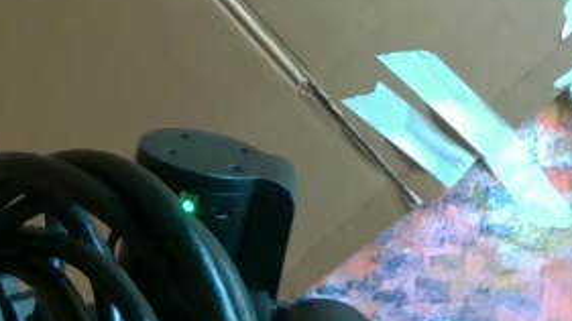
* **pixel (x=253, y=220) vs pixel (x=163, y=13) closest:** Pixel (x=253, y=220)
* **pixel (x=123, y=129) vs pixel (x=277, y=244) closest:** Pixel (x=277, y=244)
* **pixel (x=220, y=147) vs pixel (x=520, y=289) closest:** Pixel (x=220, y=147)
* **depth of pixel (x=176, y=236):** 95 millimeters
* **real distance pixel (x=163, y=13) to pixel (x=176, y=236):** 733 millimeters
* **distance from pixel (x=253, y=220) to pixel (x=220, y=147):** 39 millimeters
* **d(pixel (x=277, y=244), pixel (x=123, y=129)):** 603 millimeters
